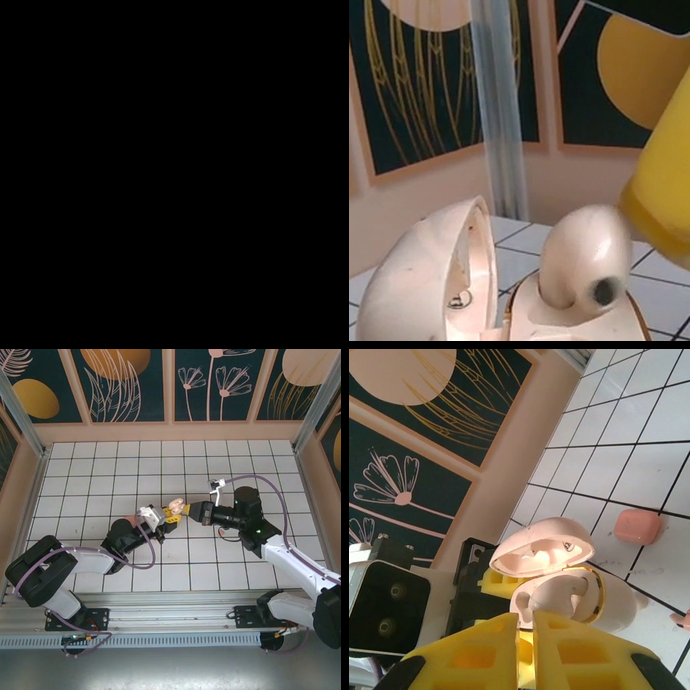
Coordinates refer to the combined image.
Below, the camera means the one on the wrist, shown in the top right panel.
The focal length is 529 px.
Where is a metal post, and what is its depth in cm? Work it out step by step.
Position in the image: (493, 61)
Endpoints: (476, 76), (514, 72)
Apparent size = sqrt((514 - 476)**2 + (76 - 72)**2) = 38 px
True size ~ 5.8 cm
Distance from the camera = focal length * true size / apparent size = 529 * 5.8 / 38 = 80.7 cm
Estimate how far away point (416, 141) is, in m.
0.705
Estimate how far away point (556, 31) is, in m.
0.728
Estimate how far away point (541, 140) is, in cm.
80.7
